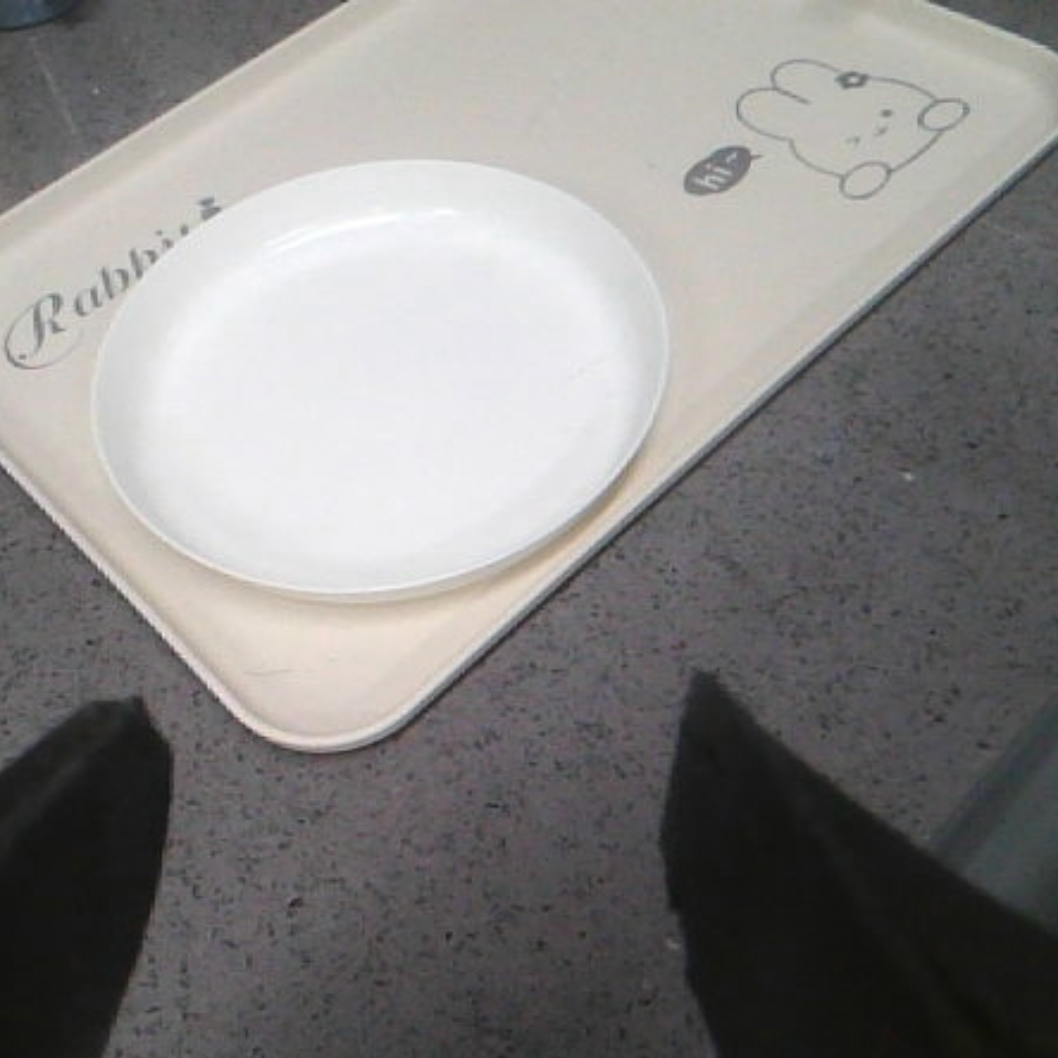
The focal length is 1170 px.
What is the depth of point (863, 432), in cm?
35.4
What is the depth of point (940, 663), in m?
0.31
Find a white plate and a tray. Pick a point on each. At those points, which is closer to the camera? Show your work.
White plate: at (396, 368), depth ≈ 38.7 cm
Tray: at (782, 148), depth ≈ 43.2 cm
Compare the depths: 38.7 < 43.2
Closer to the camera: white plate
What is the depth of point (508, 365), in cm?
38.1
